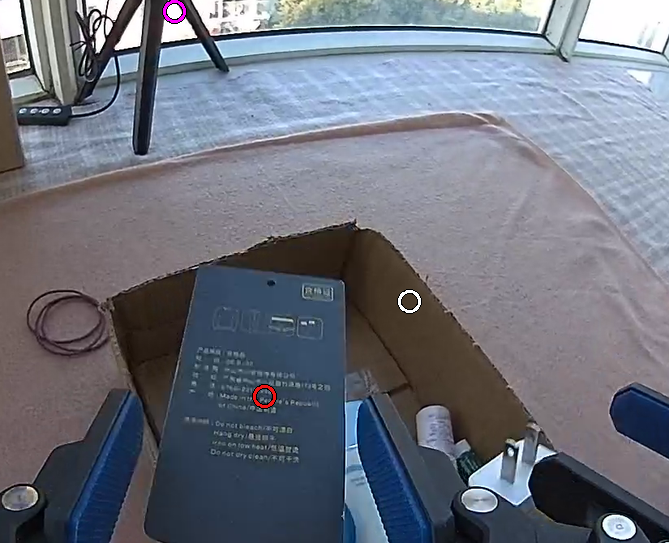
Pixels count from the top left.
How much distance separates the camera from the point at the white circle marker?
11.7 in
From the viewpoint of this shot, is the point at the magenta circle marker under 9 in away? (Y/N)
N
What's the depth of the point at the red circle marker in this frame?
5.0 in
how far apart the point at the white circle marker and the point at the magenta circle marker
17.7 in
